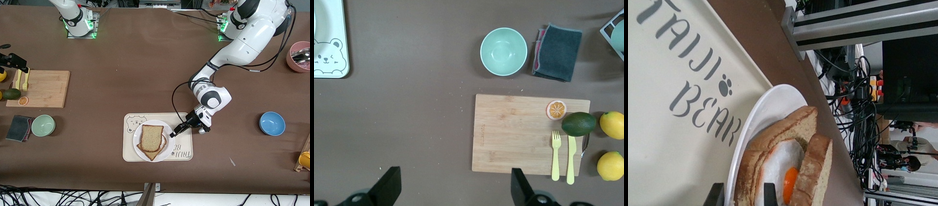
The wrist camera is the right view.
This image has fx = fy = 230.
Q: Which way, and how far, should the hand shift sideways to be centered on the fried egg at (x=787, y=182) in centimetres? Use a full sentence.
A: With respect to the gripper tips, the lateral displacement of the fried egg at (x=787, y=182) is 3.8 cm to the right.
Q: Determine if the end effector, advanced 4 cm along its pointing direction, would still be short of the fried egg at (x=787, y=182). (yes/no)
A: yes
